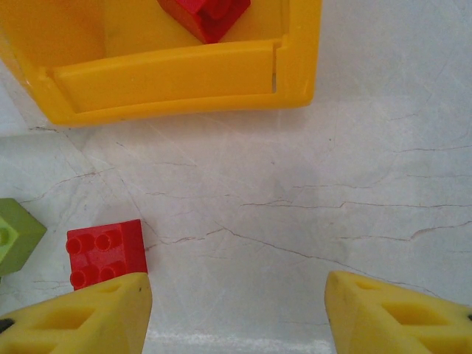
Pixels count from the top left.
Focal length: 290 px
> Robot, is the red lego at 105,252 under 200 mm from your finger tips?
yes
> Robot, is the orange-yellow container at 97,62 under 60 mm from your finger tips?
no
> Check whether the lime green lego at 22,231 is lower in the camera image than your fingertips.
no
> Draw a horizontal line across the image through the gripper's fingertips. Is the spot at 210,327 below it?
yes
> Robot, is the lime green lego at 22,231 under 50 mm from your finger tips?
no
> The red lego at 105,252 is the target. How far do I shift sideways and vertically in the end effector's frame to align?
left 64 mm; down 23 mm
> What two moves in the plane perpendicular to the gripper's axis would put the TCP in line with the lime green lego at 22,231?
left 116 mm; down 22 mm
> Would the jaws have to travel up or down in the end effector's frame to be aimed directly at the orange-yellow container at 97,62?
up
